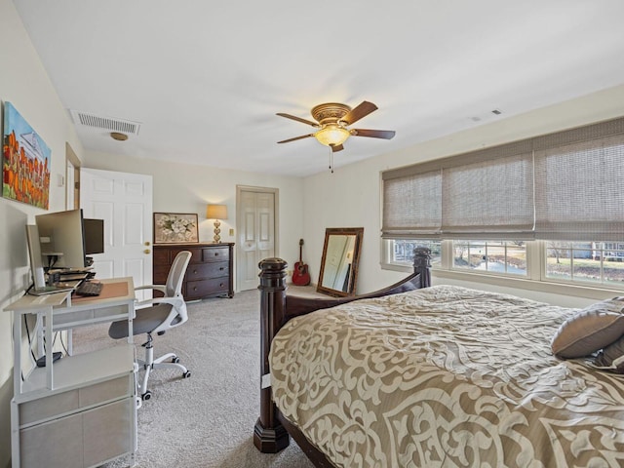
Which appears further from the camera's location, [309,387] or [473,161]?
[473,161]

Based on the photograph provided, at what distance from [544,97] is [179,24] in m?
2.97

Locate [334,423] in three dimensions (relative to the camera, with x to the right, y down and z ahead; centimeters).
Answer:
(9, 73, 112)

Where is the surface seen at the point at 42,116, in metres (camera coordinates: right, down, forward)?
(-1.92, -0.84, 2.06)

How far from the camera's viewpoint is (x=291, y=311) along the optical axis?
1.62 metres

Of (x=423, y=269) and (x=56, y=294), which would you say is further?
(x=423, y=269)

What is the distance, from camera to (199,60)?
6.62ft

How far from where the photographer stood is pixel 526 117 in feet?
9.45

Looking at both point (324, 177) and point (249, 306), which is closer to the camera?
point (249, 306)

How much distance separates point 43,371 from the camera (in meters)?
1.48

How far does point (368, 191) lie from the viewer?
4.73 m

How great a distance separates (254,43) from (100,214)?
132 inches

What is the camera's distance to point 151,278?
425 cm

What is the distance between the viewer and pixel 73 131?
3.29 meters

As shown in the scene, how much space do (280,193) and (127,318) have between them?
178 inches

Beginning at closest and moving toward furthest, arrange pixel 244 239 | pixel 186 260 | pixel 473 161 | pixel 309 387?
1. pixel 309 387
2. pixel 186 260
3. pixel 473 161
4. pixel 244 239

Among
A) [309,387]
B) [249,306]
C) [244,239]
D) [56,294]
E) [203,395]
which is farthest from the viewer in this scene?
[244,239]

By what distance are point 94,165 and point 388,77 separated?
4.34m

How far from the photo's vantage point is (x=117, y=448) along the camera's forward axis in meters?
1.48

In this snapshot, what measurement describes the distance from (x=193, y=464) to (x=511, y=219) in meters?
3.34

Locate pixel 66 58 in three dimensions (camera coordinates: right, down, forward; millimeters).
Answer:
(-1699, -1219, 2002)

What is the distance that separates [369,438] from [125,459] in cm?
141

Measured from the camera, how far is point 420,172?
12.7ft
